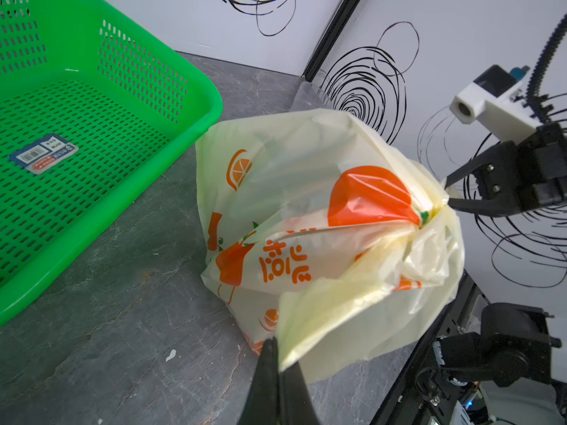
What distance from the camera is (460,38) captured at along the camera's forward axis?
56.1cm

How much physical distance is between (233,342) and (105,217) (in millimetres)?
181

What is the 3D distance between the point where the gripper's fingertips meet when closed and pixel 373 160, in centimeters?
10.7

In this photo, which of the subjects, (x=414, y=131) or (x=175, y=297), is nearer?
(x=175, y=297)

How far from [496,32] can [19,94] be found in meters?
0.838

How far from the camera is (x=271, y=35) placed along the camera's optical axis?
0.658 m

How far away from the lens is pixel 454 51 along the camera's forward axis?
57.1cm

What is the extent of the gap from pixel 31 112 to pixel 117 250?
19.9cm

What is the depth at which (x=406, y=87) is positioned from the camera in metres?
0.654

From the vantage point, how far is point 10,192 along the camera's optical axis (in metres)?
0.229

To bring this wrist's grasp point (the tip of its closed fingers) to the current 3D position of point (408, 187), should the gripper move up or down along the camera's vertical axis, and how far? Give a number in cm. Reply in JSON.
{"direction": "up", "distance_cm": 6.4}

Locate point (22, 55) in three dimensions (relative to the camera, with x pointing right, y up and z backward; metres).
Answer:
(-0.323, 0.182, -0.285)

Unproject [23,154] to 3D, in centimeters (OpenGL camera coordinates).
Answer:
(-28.4, 5.9, -25.0)

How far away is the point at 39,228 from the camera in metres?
0.226

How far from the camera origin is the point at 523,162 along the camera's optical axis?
23.3cm

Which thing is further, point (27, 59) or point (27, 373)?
point (27, 59)

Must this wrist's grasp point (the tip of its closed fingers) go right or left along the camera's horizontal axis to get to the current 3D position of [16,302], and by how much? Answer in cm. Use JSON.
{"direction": "left", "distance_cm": 14.9}

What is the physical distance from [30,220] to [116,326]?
0.129 m

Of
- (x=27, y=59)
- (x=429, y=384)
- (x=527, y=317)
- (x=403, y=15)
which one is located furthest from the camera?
(x=403, y=15)

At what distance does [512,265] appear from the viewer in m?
0.575

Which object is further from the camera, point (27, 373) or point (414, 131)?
point (414, 131)

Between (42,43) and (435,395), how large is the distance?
711 millimetres

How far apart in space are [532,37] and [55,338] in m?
0.856

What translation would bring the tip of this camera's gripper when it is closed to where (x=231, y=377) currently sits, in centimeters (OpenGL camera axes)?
(-5.2, -11.3, -15.5)

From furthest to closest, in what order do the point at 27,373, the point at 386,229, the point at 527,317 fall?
the point at 527,317 > the point at 27,373 > the point at 386,229

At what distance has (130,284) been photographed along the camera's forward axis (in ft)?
0.807

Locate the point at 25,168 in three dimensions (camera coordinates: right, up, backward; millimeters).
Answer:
(-277, 45, -245)
